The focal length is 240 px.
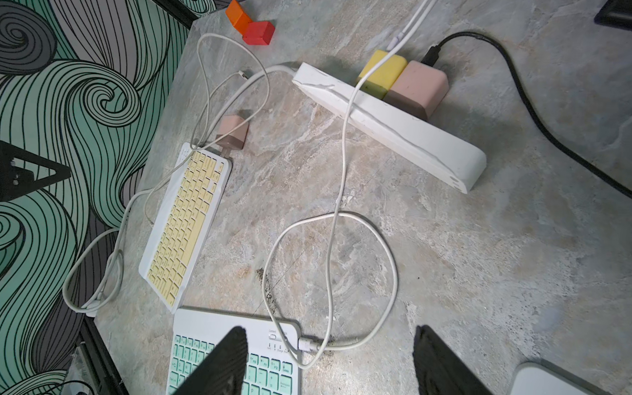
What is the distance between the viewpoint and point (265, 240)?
315 mm

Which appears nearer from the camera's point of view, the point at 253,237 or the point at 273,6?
the point at 253,237

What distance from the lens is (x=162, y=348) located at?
0.399 metres

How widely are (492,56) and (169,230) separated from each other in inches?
20.34

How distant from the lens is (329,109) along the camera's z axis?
0.921ft

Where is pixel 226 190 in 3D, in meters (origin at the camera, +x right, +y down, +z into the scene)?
(-0.140, -0.011, 0.387)

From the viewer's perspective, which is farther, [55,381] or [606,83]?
[55,381]

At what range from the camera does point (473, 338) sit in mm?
174

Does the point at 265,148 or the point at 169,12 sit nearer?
the point at 265,148

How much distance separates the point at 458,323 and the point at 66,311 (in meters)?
0.817

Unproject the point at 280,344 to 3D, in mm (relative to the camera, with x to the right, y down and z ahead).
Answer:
(-39, 153, 267)

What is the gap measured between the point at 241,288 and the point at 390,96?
0.280 metres

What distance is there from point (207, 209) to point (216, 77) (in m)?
0.256

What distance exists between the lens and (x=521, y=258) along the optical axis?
0.168m

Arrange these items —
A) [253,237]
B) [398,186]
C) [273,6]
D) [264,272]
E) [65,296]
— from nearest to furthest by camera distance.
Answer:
[398,186], [264,272], [253,237], [273,6], [65,296]

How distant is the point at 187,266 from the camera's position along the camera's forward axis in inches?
15.80

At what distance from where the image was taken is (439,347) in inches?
2.99

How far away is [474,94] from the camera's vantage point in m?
0.206

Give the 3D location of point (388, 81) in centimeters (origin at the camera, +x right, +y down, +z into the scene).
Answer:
(7.1, -10.4, 23.3)

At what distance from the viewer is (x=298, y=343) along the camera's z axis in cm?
25.6

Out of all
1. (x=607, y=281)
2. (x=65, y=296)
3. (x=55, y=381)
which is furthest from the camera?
(x=55, y=381)

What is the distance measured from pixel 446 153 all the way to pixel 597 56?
0.405 ft

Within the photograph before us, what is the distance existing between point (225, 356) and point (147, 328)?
1.548 feet
